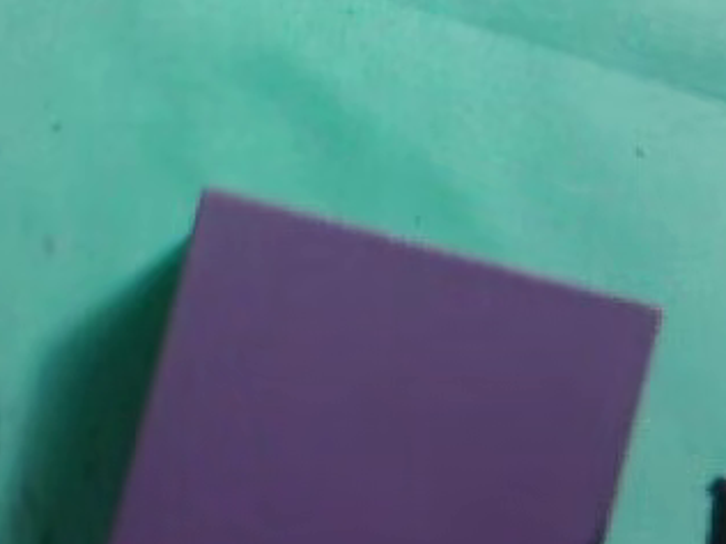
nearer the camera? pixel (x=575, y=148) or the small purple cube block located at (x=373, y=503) the small purple cube block located at (x=373, y=503)
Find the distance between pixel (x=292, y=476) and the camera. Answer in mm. 136 millimetres
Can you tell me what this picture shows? It is a blurry close-up of a flat-faced purple block on a green surface.
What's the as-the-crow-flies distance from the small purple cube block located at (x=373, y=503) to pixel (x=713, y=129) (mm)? 100 millimetres
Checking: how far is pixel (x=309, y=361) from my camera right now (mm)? 137 millimetres
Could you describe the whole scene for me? A plain purple block with straight edges sits tilted on a green, slightly creased surface, and its lower part runs out of the frame. A dark green shadow falls to its left, and a few small dark specks dot the surface. A bit of something black pokes in at the lower right edge.
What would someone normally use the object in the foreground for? It looks like a simple block, which is typically used for stacking, building or sorting.
